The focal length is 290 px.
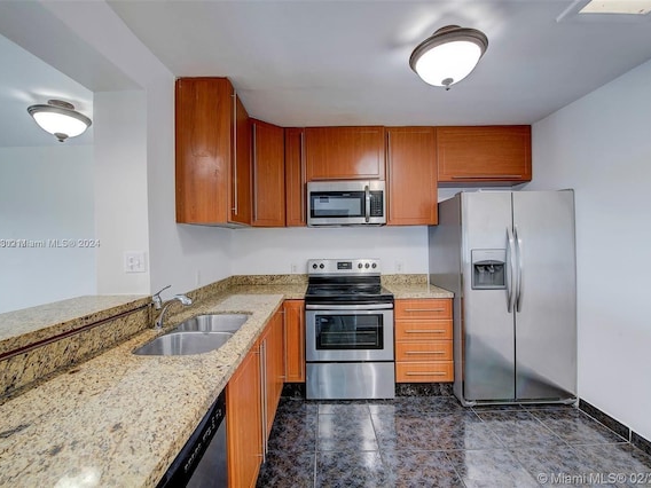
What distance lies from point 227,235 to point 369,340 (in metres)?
1.73

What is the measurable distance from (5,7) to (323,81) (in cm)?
150

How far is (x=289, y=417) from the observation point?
2234 mm

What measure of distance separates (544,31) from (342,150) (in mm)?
1587

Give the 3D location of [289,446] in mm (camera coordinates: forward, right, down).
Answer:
(1916, -244, 1353)

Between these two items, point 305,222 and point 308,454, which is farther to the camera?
point 305,222

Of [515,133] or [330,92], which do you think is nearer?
[330,92]

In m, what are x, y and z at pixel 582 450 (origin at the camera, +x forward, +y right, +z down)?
(1.87, 1.64, 1.32)

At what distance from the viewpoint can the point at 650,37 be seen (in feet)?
5.28

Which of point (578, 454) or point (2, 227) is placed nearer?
point (578, 454)

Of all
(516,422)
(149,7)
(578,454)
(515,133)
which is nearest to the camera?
(149,7)

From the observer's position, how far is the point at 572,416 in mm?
2232

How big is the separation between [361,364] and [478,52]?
2.29 meters

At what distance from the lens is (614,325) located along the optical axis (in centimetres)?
203

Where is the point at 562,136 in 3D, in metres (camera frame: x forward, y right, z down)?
(2.46, 1.98, -0.90)

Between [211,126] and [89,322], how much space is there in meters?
1.33

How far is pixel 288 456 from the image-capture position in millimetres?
1822

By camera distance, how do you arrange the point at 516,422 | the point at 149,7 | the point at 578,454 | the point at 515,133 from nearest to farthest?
the point at 149,7 → the point at 578,454 → the point at 516,422 → the point at 515,133

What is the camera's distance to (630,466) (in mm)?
1727

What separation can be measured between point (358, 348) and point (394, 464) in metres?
0.86

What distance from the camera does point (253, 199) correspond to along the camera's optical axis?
8.49 ft

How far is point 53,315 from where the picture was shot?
1.15 meters

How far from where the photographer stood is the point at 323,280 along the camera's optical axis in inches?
119
